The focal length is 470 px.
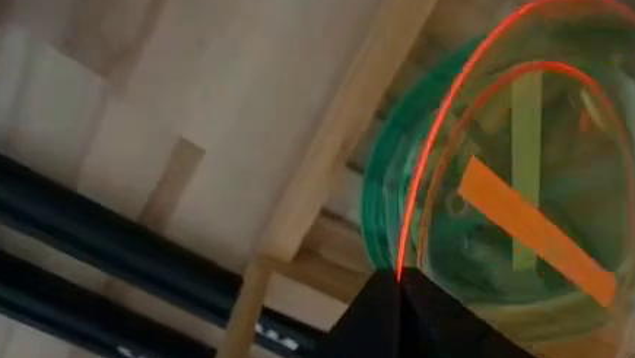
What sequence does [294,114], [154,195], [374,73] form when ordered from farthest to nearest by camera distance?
[154,195] > [294,114] > [374,73]

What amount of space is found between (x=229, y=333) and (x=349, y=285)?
70 millimetres

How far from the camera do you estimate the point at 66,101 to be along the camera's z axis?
0.721ft

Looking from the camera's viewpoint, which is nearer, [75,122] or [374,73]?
[374,73]

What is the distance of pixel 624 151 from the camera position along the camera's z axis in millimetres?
187

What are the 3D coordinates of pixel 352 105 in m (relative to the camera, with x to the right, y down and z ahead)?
(0.014, -0.029, 0.191)

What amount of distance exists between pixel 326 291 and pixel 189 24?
12.8 cm

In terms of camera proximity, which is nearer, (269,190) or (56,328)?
(269,190)

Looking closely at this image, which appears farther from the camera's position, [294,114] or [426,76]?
[294,114]

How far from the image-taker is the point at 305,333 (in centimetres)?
23.5

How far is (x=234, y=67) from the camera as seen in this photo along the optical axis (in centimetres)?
20.5

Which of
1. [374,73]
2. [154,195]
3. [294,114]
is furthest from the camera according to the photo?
[154,195]

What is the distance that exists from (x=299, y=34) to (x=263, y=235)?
9.7 centimetres

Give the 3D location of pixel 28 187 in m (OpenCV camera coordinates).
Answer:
(-0.131, 0.004, 0.227)

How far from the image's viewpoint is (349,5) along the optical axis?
189mm

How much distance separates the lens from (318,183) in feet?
0.672

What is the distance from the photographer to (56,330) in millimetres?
250

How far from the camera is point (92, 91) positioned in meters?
0.216

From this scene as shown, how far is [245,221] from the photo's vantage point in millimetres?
234

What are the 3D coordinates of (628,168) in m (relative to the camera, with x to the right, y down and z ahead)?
(0.132, -0.005, 0.190)

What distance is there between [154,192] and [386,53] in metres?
0.128

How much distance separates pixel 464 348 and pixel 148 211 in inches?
7.94

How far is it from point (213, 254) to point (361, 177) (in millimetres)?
88
